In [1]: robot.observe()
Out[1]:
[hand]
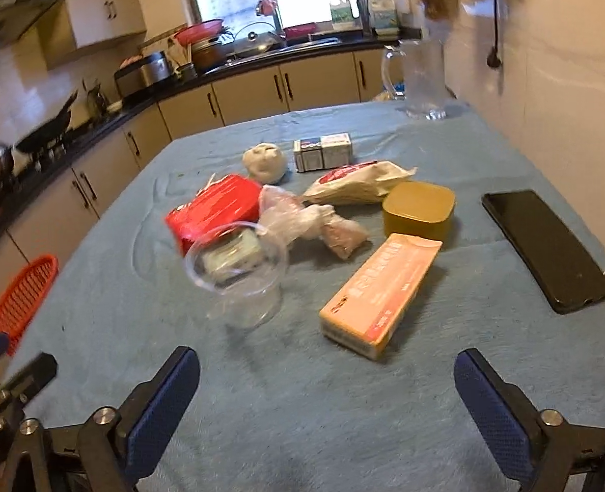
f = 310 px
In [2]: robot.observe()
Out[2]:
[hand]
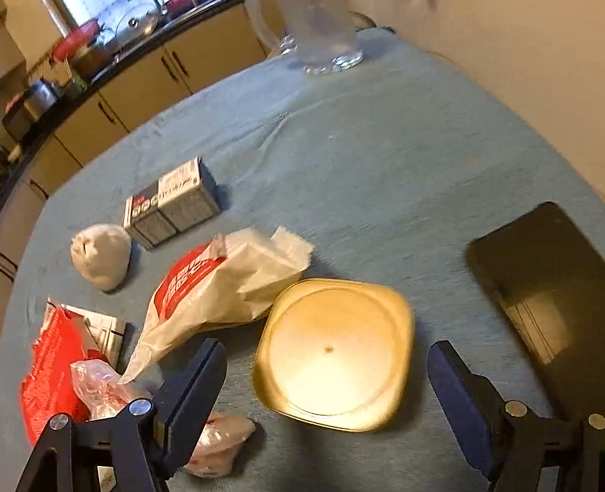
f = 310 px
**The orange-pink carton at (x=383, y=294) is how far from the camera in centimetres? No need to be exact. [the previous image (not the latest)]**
~21 cm

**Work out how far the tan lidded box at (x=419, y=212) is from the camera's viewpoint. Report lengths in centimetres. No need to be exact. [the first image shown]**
~26 cm

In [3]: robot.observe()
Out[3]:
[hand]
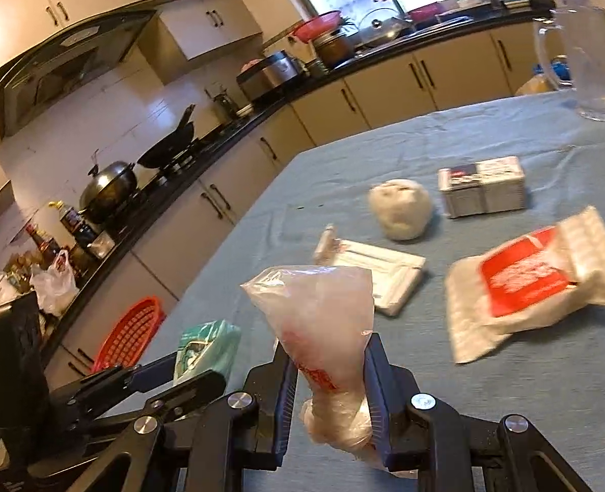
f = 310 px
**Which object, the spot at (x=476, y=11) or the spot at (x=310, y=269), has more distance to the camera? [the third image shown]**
the spot at (x=476, y=11)

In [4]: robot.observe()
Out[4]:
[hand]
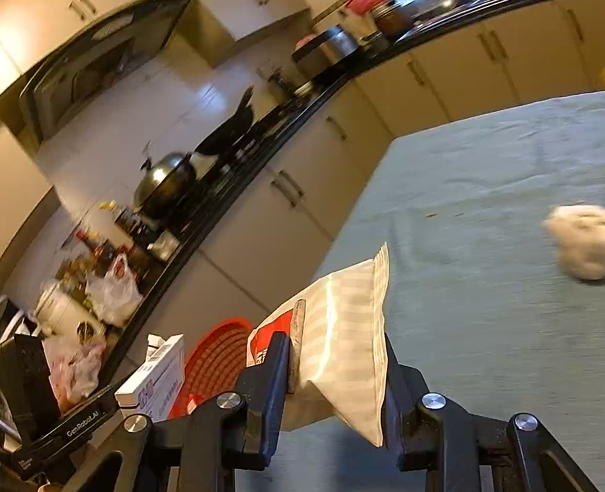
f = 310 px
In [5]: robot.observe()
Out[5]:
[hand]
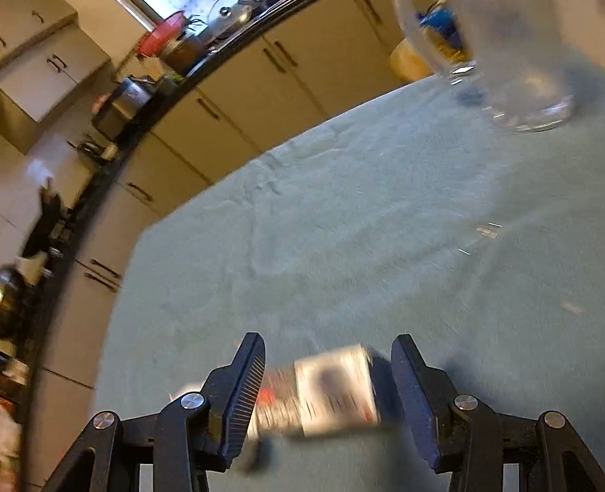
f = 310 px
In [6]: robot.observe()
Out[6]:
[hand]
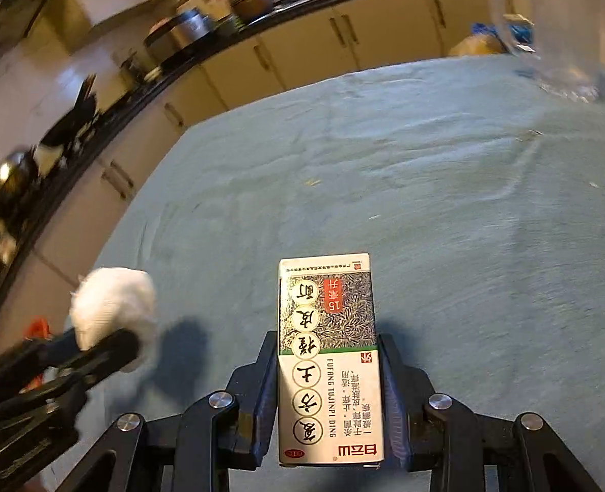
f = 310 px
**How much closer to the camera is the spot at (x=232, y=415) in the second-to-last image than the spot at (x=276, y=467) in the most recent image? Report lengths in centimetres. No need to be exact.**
6 cm

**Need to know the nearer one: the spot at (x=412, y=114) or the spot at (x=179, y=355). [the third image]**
the spot at (x=179, y=355)

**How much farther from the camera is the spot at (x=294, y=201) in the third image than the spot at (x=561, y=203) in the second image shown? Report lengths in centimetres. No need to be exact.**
34 cm

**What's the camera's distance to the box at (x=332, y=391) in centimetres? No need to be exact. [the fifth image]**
~14 cm

